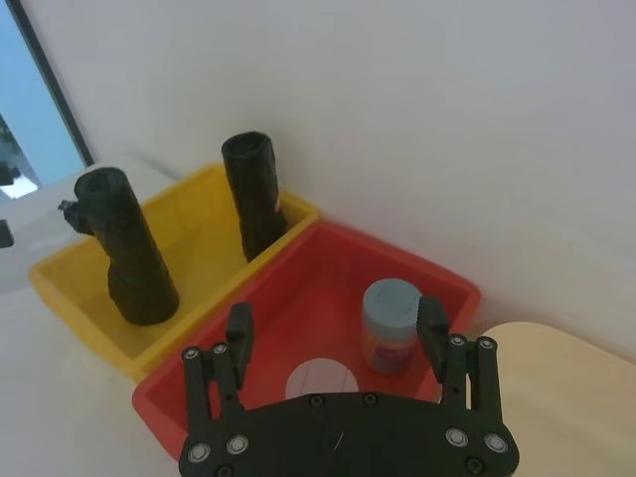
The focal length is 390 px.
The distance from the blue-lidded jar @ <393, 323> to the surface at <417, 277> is 8.2 centimeters.
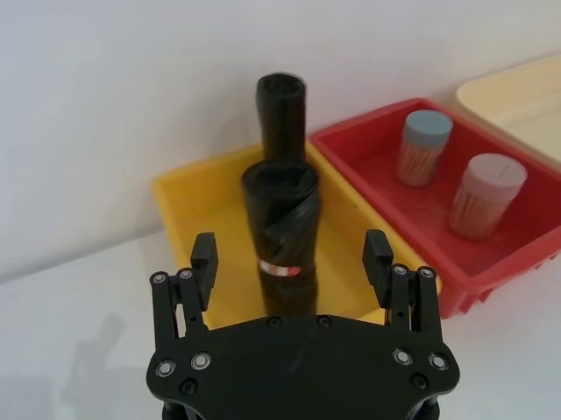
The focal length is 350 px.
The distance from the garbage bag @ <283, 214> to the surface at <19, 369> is 27.7 centimeters.
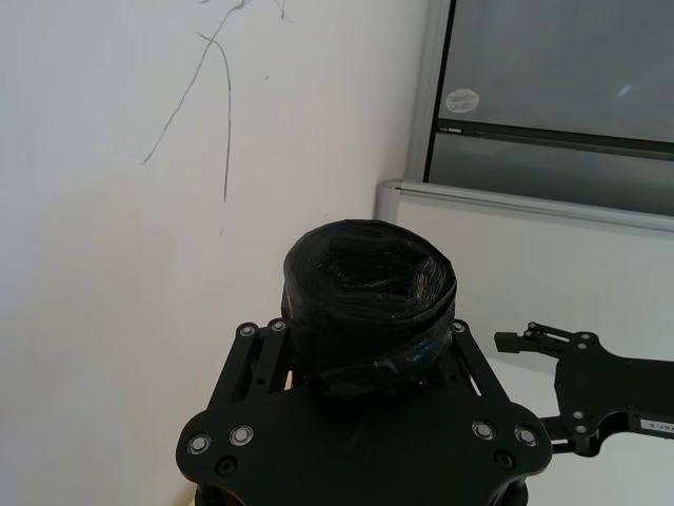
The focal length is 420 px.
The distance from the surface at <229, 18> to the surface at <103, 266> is 16.9 centimeters.
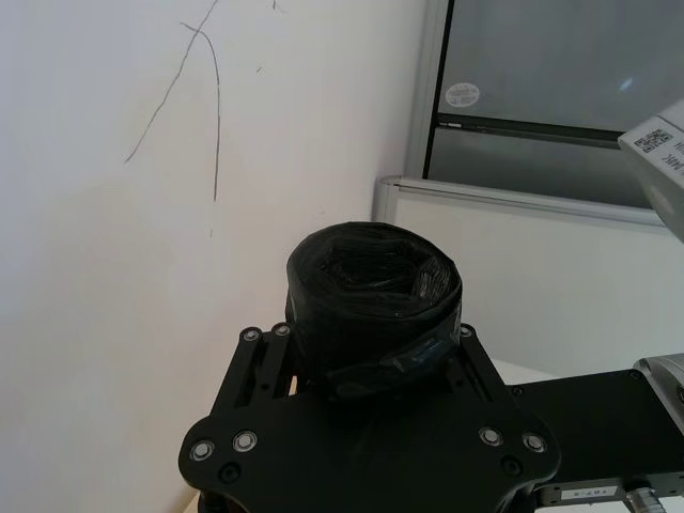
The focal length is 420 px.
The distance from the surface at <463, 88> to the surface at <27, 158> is 108.1 centimeters.
